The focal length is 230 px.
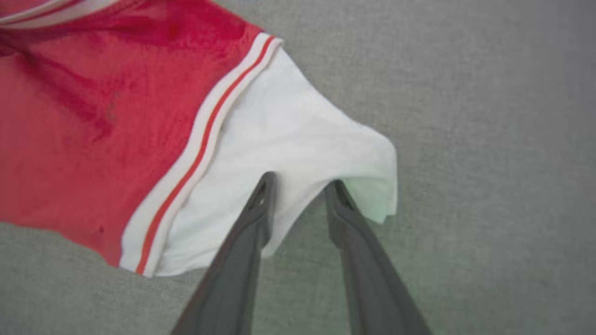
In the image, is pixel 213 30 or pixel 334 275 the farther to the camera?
pixel 213 30

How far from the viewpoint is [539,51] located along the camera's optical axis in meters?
0.151

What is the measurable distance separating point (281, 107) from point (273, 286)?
0.097 meters

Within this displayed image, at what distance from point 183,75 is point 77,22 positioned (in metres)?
0.077

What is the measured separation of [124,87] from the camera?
13.5 centimetres

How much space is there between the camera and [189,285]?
118mm

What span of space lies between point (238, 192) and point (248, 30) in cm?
10.2

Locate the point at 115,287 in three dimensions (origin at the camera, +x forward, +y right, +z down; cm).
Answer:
(11.8, -9.8, 6.6)

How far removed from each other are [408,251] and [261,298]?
0.080 meters

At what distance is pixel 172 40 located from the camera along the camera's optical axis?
140mm

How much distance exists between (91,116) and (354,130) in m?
0.154

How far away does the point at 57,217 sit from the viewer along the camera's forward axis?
4.69 inches

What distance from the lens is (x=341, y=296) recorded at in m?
0.114

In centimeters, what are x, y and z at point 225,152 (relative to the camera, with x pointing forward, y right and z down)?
(12.8, -4.0, -0.7)

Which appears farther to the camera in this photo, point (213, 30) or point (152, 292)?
point (213, 30)

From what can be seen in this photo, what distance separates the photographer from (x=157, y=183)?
4.88 inches

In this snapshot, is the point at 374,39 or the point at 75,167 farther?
the point at 374,39

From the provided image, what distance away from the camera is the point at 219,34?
141 millimetres

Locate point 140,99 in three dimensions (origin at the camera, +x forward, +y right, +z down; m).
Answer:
(0.134, -0.094, -0.040)

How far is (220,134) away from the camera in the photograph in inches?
5.14

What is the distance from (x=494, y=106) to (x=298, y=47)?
130 millimetres
